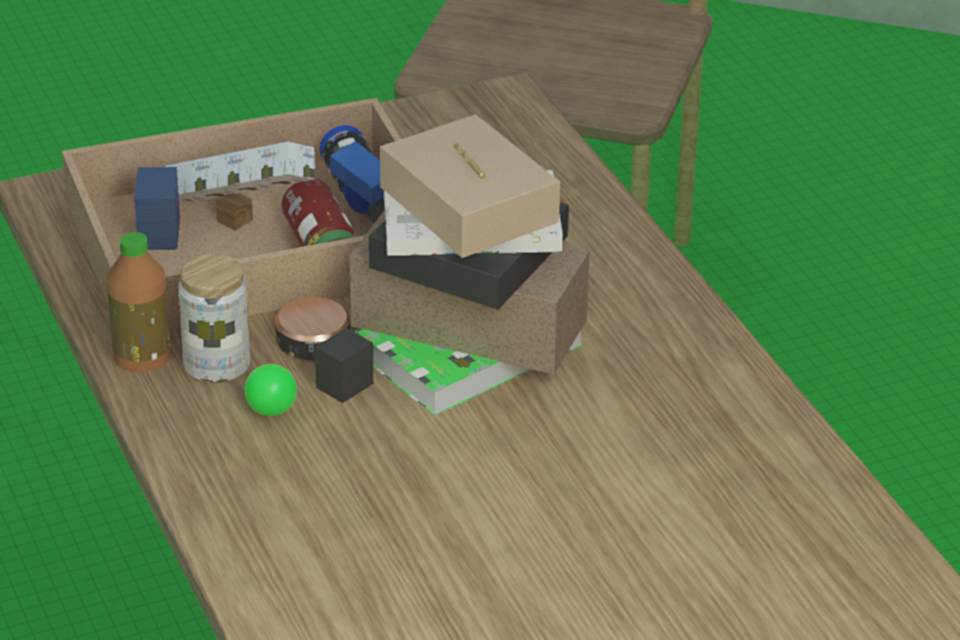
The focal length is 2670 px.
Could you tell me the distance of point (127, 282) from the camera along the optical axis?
2.942 meters

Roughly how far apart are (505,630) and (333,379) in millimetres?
423

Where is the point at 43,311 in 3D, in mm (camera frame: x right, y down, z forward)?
(-735, -14, 4502)

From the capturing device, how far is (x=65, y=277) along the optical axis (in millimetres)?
3157

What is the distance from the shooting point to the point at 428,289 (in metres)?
2.955

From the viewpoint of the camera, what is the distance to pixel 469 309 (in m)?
2.949

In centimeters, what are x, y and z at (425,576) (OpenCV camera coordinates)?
(-5.6, 26.2, 273.0)

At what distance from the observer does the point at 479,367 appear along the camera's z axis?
2967 mm

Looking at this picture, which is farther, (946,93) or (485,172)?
(946,93)

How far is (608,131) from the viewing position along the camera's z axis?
13.557 ft

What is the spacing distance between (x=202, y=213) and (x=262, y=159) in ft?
0.486

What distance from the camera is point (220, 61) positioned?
5187 mm

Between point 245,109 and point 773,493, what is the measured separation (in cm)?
239.5

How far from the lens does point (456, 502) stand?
2827mm

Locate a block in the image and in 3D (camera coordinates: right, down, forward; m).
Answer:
(158, 206), at (-0.380, -0.134, 3.164)

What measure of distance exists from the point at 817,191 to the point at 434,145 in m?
2.013

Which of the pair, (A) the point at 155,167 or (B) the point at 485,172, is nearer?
(B) the point at 485,172
